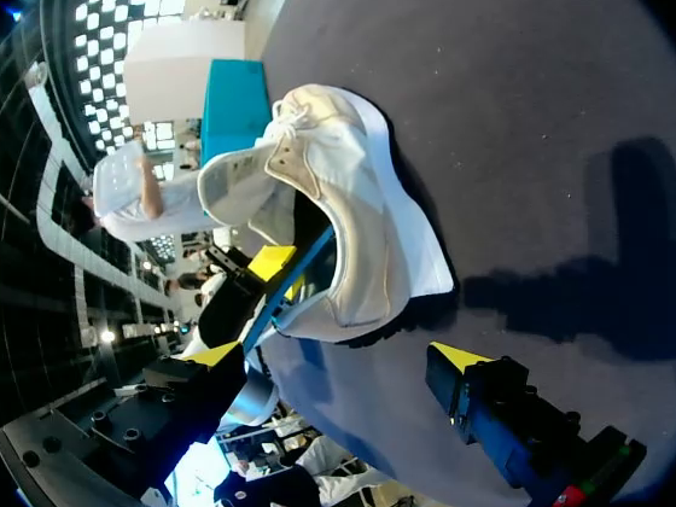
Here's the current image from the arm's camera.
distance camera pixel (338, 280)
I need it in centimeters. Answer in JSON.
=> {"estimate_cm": 14.9}
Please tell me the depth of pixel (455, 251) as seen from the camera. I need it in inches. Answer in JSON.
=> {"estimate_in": 6.8}
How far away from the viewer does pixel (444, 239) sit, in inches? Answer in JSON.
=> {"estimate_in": 7.1}
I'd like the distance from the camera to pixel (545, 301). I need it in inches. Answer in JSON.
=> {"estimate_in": 4.5}
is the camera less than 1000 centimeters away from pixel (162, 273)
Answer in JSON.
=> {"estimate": true}
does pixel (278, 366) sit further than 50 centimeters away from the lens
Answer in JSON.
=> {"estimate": true}
